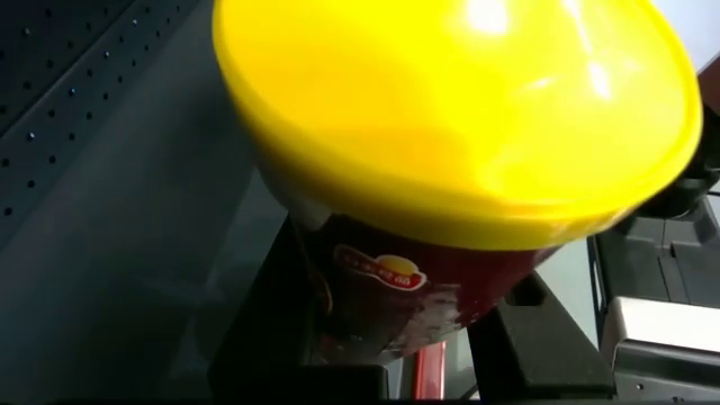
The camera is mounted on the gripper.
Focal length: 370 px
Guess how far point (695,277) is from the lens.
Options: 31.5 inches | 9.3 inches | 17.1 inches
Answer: 17.1 inches
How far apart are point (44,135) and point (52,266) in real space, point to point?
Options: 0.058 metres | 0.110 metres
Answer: 0.110 metres
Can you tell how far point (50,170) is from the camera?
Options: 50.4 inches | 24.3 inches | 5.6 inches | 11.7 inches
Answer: 11.7 inches
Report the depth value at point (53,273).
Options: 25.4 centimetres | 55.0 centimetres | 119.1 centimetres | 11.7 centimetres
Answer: 25.4 centimetres
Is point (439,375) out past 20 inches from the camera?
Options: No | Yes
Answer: No
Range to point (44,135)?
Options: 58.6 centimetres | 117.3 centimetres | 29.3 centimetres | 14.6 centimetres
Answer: 29.3 centimetres
